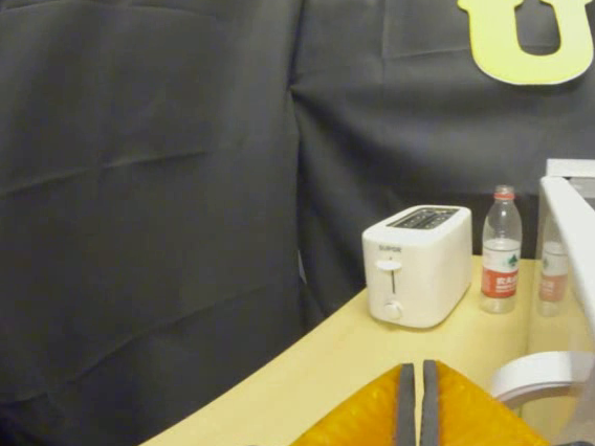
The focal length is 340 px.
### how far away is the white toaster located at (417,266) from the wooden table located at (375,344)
15.8 cm.

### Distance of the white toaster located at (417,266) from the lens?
45.9 cm.

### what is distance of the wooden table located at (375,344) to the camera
48.3 cm.

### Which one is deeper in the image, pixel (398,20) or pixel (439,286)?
Pixel (398,20).

